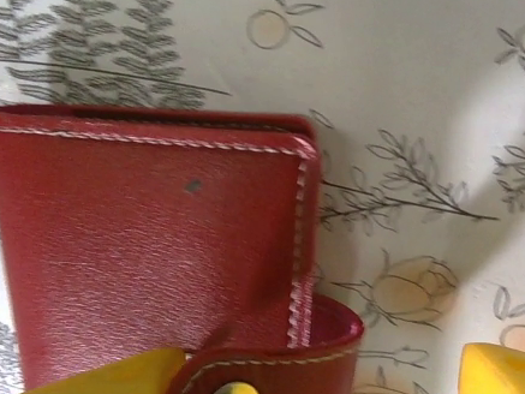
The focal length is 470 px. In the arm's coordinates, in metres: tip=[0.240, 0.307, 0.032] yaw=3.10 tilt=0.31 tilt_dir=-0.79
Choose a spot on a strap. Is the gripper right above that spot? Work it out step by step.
Strap: pixel (304, 383)
Spot straight below the gripper: (325, 369)
Error right in the image ≈ -0.002 m
Error up in the image ≈ 0.002 m
Image right, in the arm's axes = (cos(yaw), sin(yaw)) = (cos(3.10), sin(3.10)) = (-0.999, 0.042)
Image up, in the arm's axes = (-sin(yaw), cos(yaw)) = (-0.042, -0.999)
Move = error right · image right + error up · image up = -0.002 · (-0.999, 0.042) + 0.002 · (-0.042, -0.999) = (0.002, -0.002) m
New position = tip + move = (0.240, 0.307) + (0.002, -0.002) = (0.242, 0.305) m
Distance to move = √(0.002² + (-0.002)²) = 0.003 m
Lined up (within 0.02 m)? 0.003 < 0.02, so yes
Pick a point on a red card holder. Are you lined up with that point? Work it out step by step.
Red card holder: pixel (156, 227)
Spot straight below the gripper: (325, 369)
Error right in the image ≈ -0.034 m
Error up in the image ≈ 0.028 m
Image right, in the arm's axes = (cos(yaw), sin(yaw)) = (cos(3.10), sin(3.10)) = (-0.999, 0.042)
Image up, in the arm's axes = (-sin(yaw), cos(yaw)) = (-0.042, -0.999)
Move = error right · image right + error up · image up = -0.034 · (-0.999, 0.042) + 0.028 · (-0.042, -0.999) = (0.033, -0.029) m
New position = tip + move = (0.240, 0.307) + (0.033, -0.029) = (0.273, 0.278) m
Distance to move = √(0.033² + (-0.029)²) = 0.044 m
Lined up (within 0.02 m)? 0.044 ≥ 0.02, so no
